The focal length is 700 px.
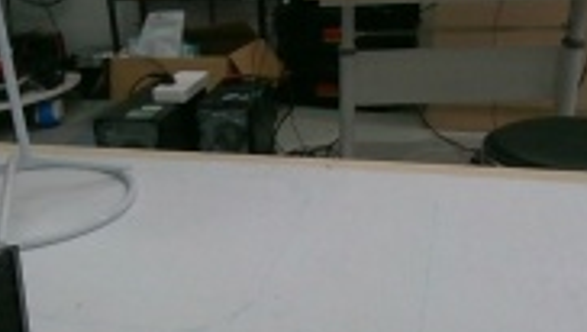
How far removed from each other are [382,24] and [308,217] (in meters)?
2.439

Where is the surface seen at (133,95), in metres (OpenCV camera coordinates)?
(-0.416, -0.182, 1.841)

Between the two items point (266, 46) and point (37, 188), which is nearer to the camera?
point (37, 188)

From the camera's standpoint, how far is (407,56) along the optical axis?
6.205 ft

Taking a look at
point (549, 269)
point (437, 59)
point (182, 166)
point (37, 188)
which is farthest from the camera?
point (437, 59)

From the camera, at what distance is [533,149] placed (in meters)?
1.159

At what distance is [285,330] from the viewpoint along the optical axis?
282 mm

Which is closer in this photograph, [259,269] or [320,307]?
[320,307]

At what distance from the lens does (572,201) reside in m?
0.398

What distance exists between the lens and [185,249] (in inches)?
13.94

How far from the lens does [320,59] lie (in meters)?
2.939

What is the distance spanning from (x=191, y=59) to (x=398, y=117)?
859 mm

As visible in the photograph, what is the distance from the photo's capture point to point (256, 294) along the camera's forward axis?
30.8 centimetres

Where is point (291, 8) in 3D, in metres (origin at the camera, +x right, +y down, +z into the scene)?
(-0.010, -0.626, 2.909)

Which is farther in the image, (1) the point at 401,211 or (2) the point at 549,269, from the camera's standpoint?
(1) the point at 401,211

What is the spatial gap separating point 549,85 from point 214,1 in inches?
65.92

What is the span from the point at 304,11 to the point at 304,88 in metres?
0.310

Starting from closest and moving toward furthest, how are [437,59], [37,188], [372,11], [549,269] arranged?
[549,269], [37,188], [437,59], [372,11]

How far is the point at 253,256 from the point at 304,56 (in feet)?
8.707

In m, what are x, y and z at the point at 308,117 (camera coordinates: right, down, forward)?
(0.055, -0.186, 2.840)

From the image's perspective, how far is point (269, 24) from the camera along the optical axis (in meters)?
3.025

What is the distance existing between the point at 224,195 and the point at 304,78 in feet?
8.507

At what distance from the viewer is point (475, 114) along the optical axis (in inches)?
103.47
